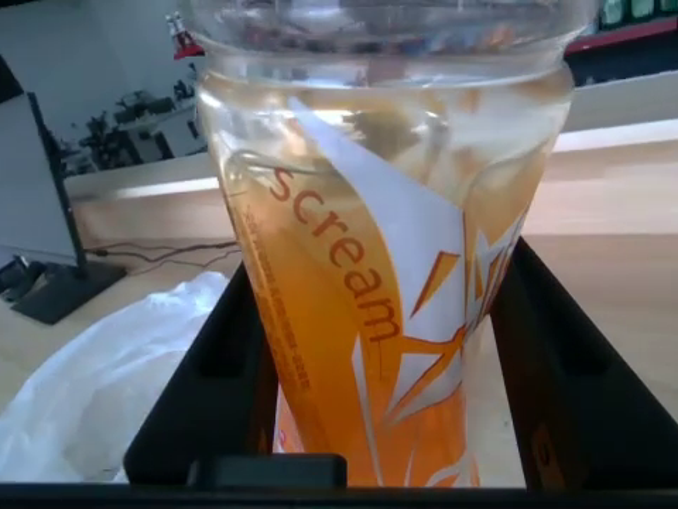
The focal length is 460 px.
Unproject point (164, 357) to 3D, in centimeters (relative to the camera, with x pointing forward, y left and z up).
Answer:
(57.2, 21.5, -12.7)

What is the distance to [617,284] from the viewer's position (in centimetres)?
43.1

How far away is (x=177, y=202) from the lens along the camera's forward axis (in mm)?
928

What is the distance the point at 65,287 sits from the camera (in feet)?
3.183

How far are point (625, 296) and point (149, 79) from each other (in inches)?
168.89

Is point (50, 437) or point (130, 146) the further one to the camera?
point (130, 146)

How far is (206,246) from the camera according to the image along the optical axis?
895 millimetres

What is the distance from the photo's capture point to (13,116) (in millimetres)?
752

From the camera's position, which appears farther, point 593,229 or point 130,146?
point 130,146

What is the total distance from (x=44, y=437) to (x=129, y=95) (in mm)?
4258

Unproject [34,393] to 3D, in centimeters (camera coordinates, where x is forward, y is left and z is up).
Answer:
(52.4, 34.2, -15.7)

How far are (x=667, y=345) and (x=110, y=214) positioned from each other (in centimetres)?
111.1

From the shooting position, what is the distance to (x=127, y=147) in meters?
3.816

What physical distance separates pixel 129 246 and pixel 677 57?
1831 mm

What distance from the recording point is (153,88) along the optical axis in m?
3.995

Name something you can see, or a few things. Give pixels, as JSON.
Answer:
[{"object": "bottle", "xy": [383, 296]}]

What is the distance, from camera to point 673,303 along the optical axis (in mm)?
391

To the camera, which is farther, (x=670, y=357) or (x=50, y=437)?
(x=50, y=437)
